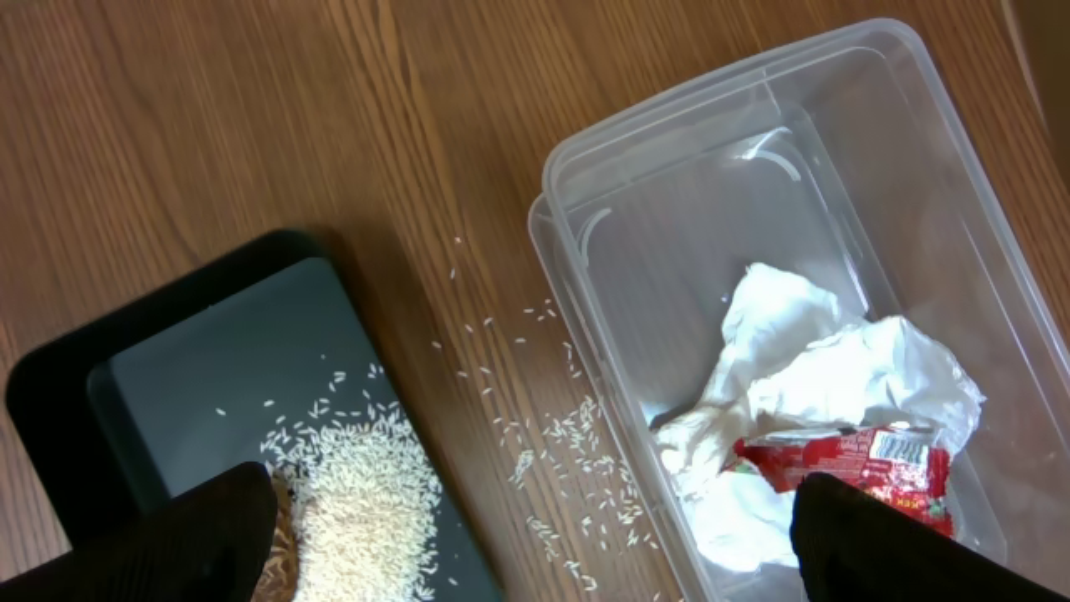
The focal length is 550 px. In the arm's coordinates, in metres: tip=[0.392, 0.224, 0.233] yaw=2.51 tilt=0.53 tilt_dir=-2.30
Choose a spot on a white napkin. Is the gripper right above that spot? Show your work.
White napkin: pixel (803, 368)
Spot straight below the gripper: (513, 388)
Offset right in the image ≈ 0.157 m
Offset up in the image ≈ 0.014 m
Image right, in the arm's axes = (cos(yaw), sin(yaw)) = (cos(2.51), sin(2.51)) = (-0.807, 0.590)
Image up, in the arm's axes = (-sin(yaw), cos(yaw)) = (-0.590, -0.807)
Move = offset right * image right + offset up * image up = 0.157 * (-0.807, 0.590) + 0.014 * (-0.590, -0.807) = (-0.135, 0.081) m
Goal = tip + move = (0.392, 0.224) + (-0.135, 0.081) = (0.257, 0.305) m
Length of the move = sqrt((-0.135)^2 + 0.081^2) = 0.157 m
Lined up (within 0.02 m)? 0.157 >= 0.02, so no
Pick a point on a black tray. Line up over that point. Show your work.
Black tray: pixel (199, 368)
Spot straight below the gripper: (513, 388)
Offset right in the image ≈ -0.187 m
Offset up in the image ≈ 0.010 m
Image right, in the arm's axes = (cos(yaw), sin(yaw)) = (cos(2.51), sin(2.51)) = (-0.807, 0.590)
Image up, in the arm's axes = (-sin(yaw), cos(yaw)) = (-0.590, -0.807)
Move = offset right * image right + offset up * image up = -0.187 * (-0.807, 0.590) + 0.010 * (-0.590, -0.807) = (0.145, -0.118) m
Goal = tip + move = (0.392, 0.224) + (0.145, -0.118) = (0.537, 0.106) m
Length of the move = sqrt(0.145^2 + (-0.118)^2) = 0.187 m
Lined up before moving (within 0.02 m)? 0.187 >= 0.02, so no
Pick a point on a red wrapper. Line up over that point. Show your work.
Red wrapper: pixel (845, 460)
Spot straight below the gripper: (513, 388)
Offset right in the image ≈ 0.178 m
Offset up in the image ≈ -0.035 m
Image right, in the arm's axes = (cos(yaw), sin(yaw)) = (cos(2.51), sin(2.51)) = (-0.807, 0.590)
Image up, in the arm's axes = (-sin(yaw), cos(yaw)) = (-0.590, -0.807)
Move = offset right * image right + offset up * image up = 0.178 * (-0.807, 0.590) + (-0.035) * (-0.590, -0.807) = (-0.123, 0.133) m
Goal = tip + move = (0.392, 0.224) + (-0.123, 0.133) = (0.269, 0.357) m
Length of the move = sqrt((-0.123)^2 + 0.133^2) = 0.181 m
Lined up before moving (within 0.02 m)? 0.181 >= 0.02, so no
